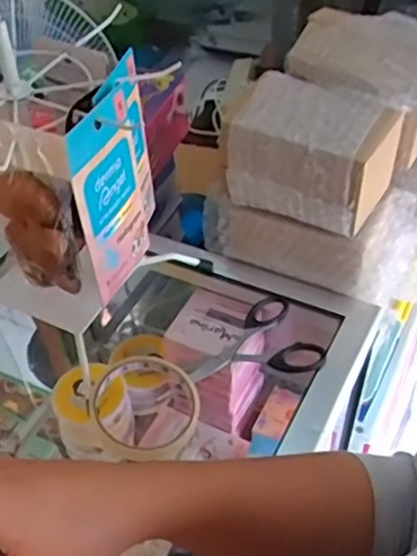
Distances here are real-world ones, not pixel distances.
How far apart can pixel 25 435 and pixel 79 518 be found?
1.487 ft

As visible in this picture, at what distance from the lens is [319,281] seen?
0.60m

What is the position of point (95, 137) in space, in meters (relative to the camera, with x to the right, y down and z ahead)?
(-0.075, -0.092, 0.423)

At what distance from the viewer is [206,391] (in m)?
0.67

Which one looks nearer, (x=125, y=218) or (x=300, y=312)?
(x=125, y=218)

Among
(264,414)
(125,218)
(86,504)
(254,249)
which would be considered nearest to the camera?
(86,504)

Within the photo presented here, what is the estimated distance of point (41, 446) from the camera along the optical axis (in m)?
0.65

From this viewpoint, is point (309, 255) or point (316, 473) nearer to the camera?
point (316, 473)

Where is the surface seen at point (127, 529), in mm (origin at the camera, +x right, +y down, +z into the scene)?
(-43, 133, 329)

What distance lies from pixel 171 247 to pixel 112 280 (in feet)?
0.57

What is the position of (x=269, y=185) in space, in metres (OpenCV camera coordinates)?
(0.052, -0.077, 0.545)

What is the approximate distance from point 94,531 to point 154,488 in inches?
1.53

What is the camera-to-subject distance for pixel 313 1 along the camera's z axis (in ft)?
3.82

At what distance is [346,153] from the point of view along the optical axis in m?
0.50

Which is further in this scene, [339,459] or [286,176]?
[286,176]

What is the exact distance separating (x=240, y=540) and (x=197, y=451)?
1.034 feet

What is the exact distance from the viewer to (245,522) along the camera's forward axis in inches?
14.53

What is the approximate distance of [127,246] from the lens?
1.645 ft

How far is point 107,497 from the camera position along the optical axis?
329 mm

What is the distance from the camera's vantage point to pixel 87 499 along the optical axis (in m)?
0.33

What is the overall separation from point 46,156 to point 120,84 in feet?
0.27

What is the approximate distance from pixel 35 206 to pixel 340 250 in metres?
0.27

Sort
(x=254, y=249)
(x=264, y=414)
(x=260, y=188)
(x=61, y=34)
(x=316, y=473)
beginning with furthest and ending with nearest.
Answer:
(x=61, y=34) > (x=264, y=414) > (x=254, y=249) > (x=260, y=188) > (x=316, y=473)
